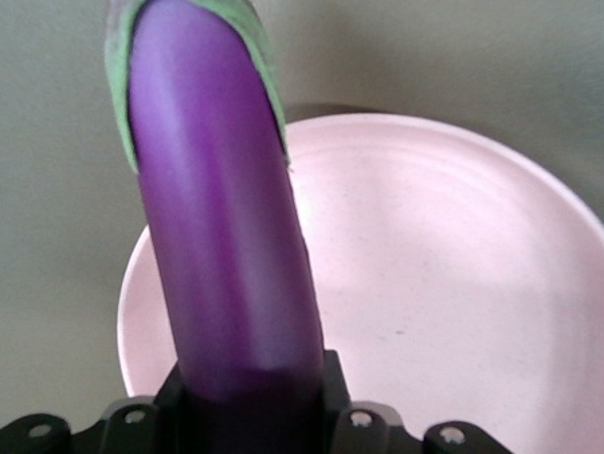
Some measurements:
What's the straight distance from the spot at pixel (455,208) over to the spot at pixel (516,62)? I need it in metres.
0.056 m.
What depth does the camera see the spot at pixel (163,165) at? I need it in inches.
4.1 in.
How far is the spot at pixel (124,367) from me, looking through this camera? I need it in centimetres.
21.4 cm.
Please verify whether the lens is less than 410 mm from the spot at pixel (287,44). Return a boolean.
True
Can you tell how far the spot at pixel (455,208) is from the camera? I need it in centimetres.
19.4 cm.
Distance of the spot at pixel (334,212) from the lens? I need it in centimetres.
20.0 cm.
